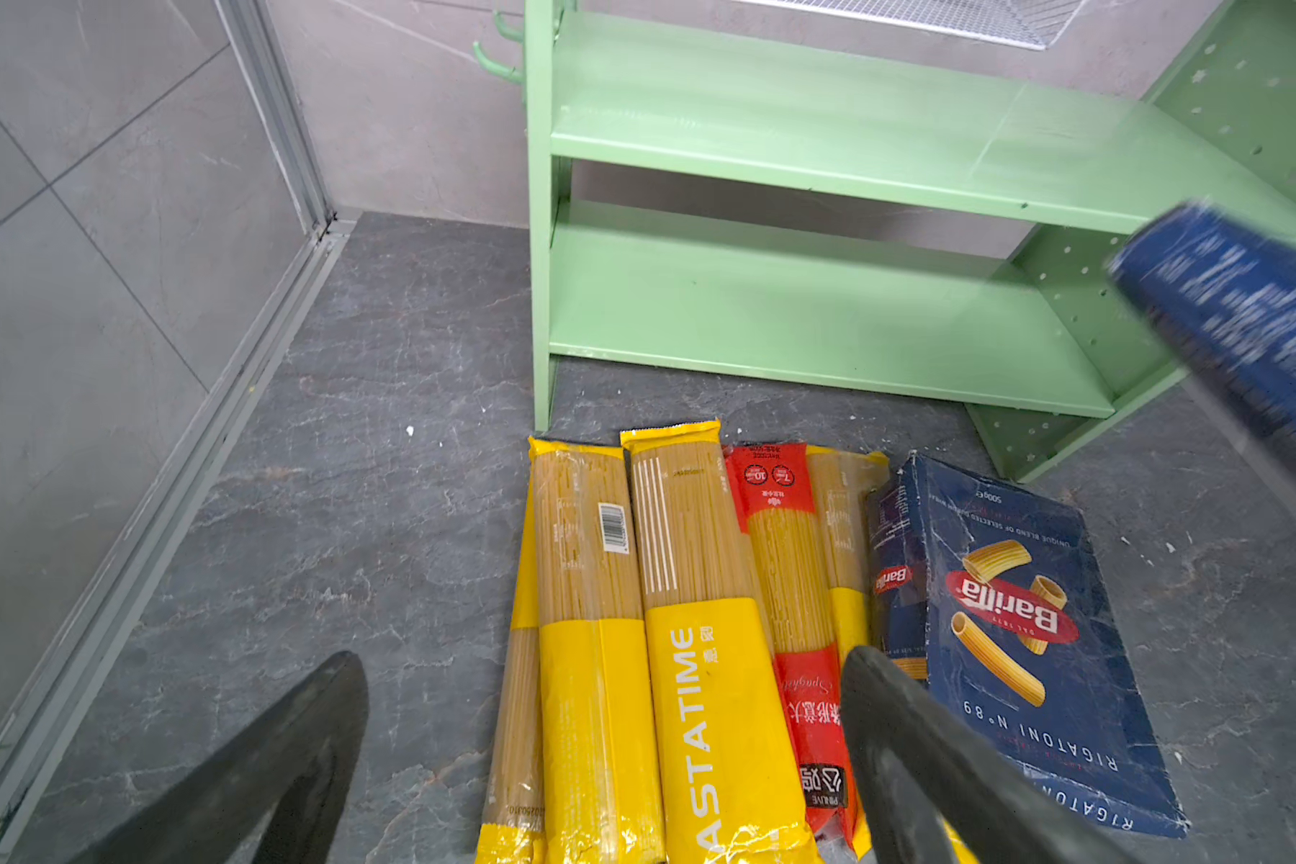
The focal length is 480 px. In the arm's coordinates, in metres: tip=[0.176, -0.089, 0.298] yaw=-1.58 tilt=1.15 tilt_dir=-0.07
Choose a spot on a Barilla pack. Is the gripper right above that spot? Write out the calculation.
Barilla pack: at (991, 601)
Spot straight below the gripper: (551, 782)
Error right in the image ≈ 0.299 m
Error up in the image ≈ 0.095 m
Image right, in the arm's axes = (cos(yaw), sin(yaw)) = (cos(-1.58), sin(-1.58)) = (-0.009, -1.000)
Image up, in the arm's axes = (-sin(yaw), cos(yaw)) = (1.000, -0.009)
Move = error right · image right + error up · image up = 0.299 · (-0.009, -1.000) + 0.095 · (1.000, -0.009) = (0.092, -0.300) m
New position = tip + move = (0.176, -0.089) + (0.092, -0.300) = (0.268, -0.389) m
Distance to move = √(0.092² + (-0.300)²) = 0.314 m
Lined up (within 0.02 m)? 0.314 ≥ 0.02, so no
